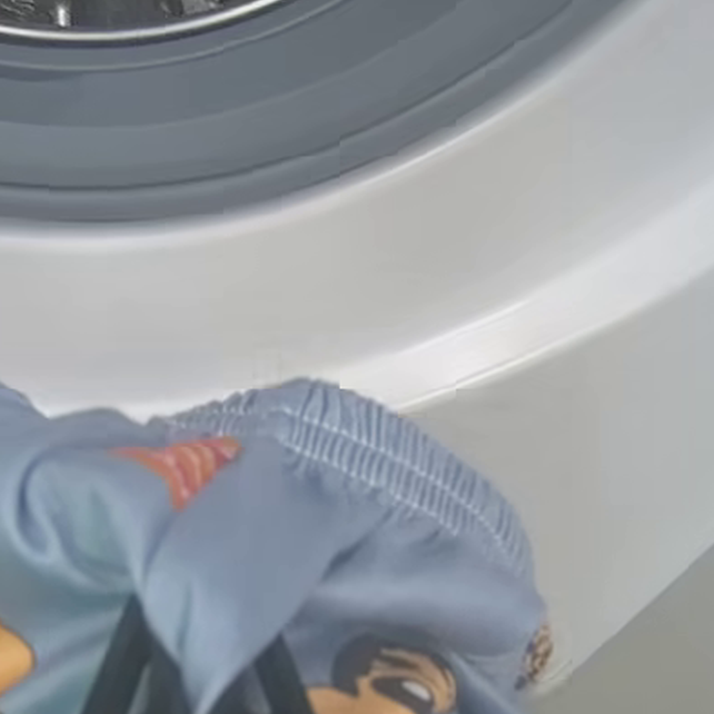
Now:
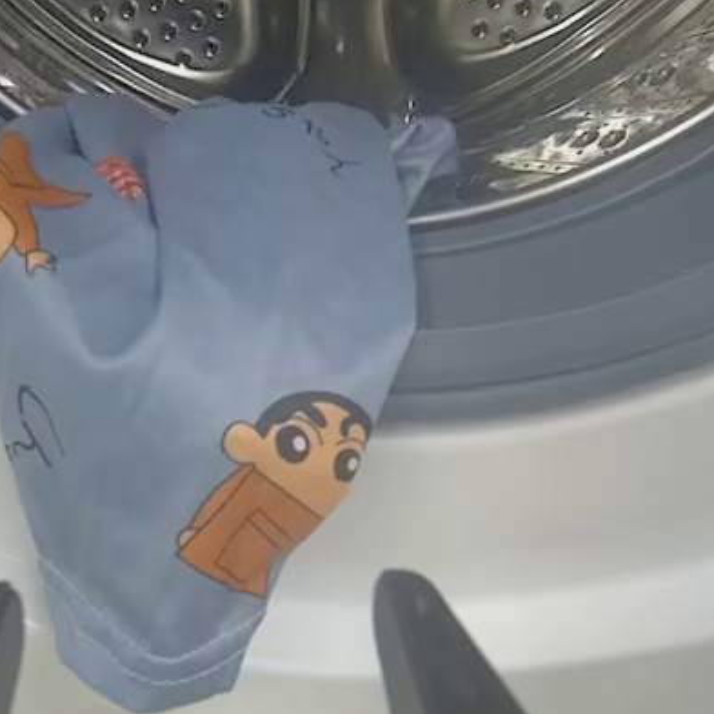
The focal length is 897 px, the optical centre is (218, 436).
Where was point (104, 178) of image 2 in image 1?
moved
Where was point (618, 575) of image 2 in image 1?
[357, 346]
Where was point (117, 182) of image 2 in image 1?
moved
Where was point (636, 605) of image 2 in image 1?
[374, 372]
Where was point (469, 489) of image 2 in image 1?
[216, 277]
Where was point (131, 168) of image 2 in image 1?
moved
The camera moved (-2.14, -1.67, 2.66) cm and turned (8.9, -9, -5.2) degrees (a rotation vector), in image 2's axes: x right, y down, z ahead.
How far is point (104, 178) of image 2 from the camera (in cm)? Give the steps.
Match in image 1: it moved, so can't triangulate
Estimated depth ~ 19.4 cm
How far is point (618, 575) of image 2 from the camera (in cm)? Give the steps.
Match in image 1: (357, 346)
Lens distortion: small
Without the rotation = (357, 346) rotated by (-8.9, 9, 5.2) degrees = (507, 505)
Parallax in x = 507 - 618 = -111 px
Pixels from centre = 507 - 218 = 289 px
Depth = (focal length * move right - pixels from centre * move ahead) / parallax = (897 * (-2.14) - 289 * 2.66) / (-111) = (-1919.58 - 768.74) / (-111) = -2688.32 / (-111) = 24.2 cm
